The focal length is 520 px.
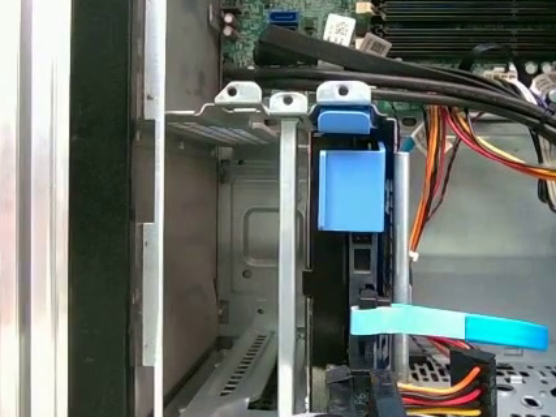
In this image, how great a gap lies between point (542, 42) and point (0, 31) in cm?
34.2

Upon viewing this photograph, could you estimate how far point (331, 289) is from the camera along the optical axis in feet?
0.563

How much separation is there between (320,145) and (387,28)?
0.159m

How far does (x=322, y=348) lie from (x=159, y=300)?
0.055 m

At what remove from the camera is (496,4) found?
283 millimetres

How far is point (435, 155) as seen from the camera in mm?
232

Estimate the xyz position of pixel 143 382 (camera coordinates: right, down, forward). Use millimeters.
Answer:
(-41, 54, 167)

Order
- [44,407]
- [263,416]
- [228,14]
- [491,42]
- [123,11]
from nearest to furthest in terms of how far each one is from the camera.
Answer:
[123,11], [263,416], [491,42], [228,14], [44,407]

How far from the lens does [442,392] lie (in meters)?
0.166

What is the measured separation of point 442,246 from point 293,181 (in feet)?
0.577

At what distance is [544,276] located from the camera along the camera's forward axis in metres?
0.306

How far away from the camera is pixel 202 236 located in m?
0.294

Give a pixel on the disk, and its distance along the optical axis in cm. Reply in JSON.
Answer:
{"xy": [348, 193], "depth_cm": 16.4}

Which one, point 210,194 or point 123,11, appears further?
point 210,194

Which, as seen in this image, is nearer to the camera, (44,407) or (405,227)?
(405,227)

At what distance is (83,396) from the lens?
163mm

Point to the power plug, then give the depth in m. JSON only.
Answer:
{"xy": [453, 378], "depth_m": 0.175}

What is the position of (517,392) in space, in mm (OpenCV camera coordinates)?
(126, 97, 263)

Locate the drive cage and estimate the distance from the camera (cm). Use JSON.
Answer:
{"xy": [253, 245], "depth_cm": 32.8}

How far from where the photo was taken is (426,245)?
31.5 cm
